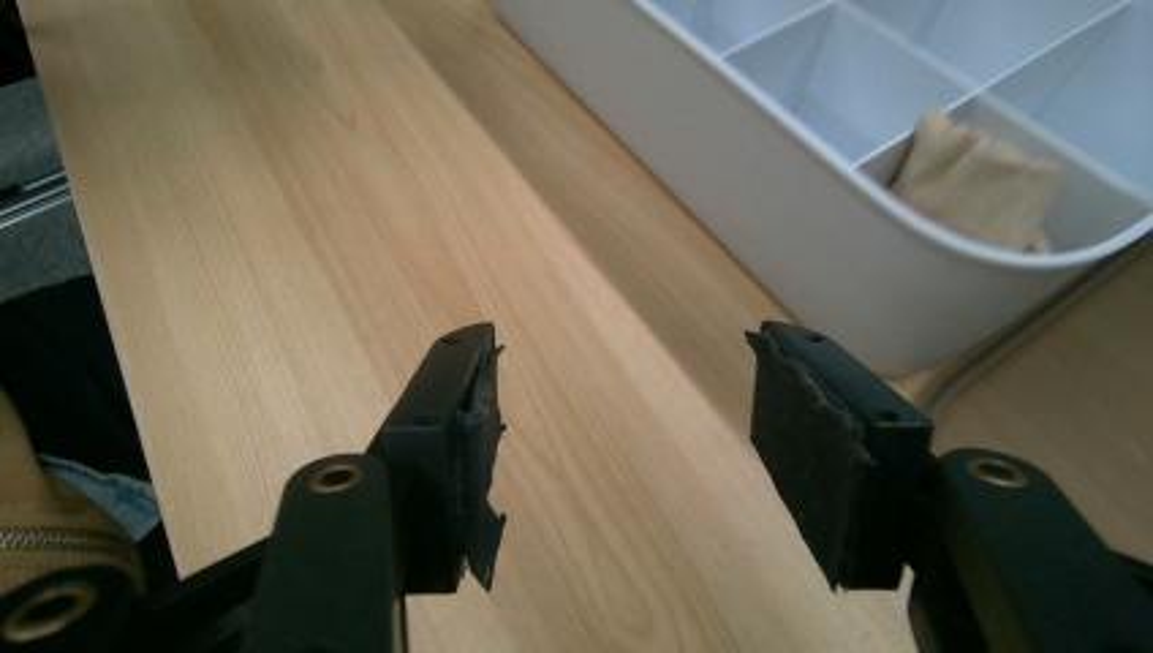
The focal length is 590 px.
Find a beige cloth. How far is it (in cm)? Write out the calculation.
Pixel: (977, 186)
Edges: (908, 154), (1045, 214)
Size in pixels = sqrt((1045 - 908)^2 + (214 - 154)^2) = 150 px
Physical size: about 4.3 cm
Depth = focal length * physical size / size in pixels = 590 * 4.3 / 150 = 16.9 cm
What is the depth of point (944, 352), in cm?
18.0
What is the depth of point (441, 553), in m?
0.072
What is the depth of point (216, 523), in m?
0.194
